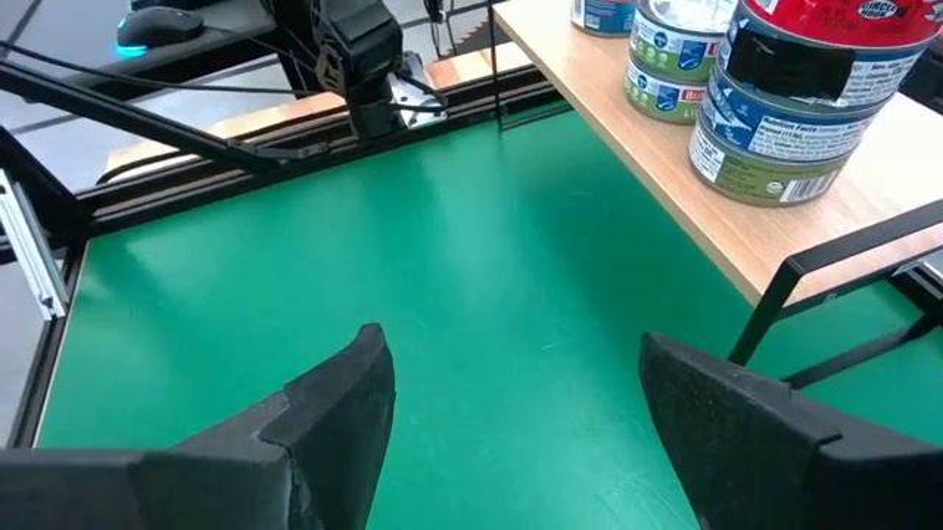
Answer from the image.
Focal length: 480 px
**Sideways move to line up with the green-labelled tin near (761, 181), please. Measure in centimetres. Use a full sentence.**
For the fingers to line up with the green-labelled tin near (761, 181), the hand should shift 14.6 cm right.

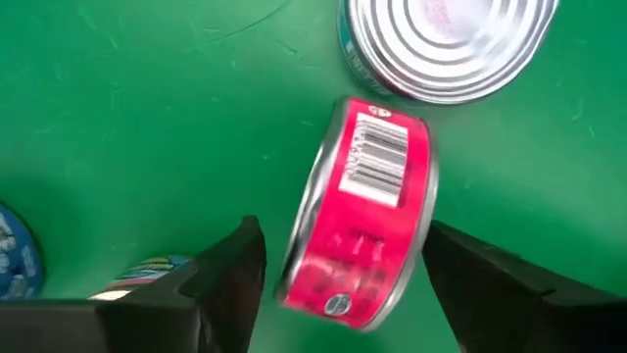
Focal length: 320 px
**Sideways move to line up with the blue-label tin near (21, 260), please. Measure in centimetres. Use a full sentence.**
For the fingers to line up with the blue-label tin near (21, 260), the hand should shift 16.3 cm left.

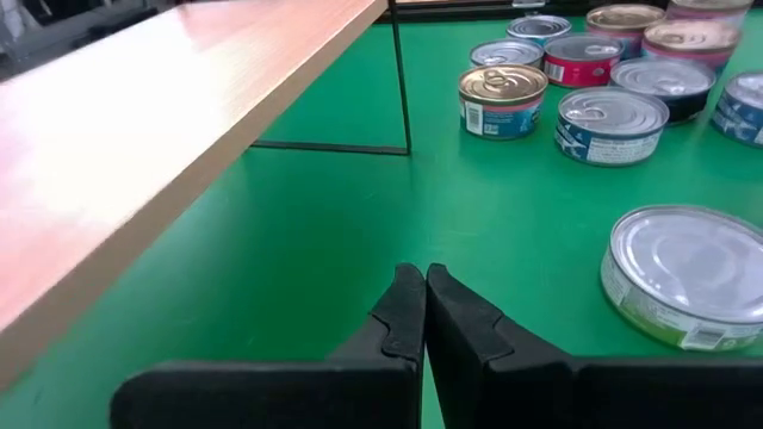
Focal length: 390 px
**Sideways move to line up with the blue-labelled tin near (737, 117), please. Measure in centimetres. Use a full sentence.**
For the fingers to line up with the blue-labelled tin near (737, 117), the hand should shift 31.6 cm right.

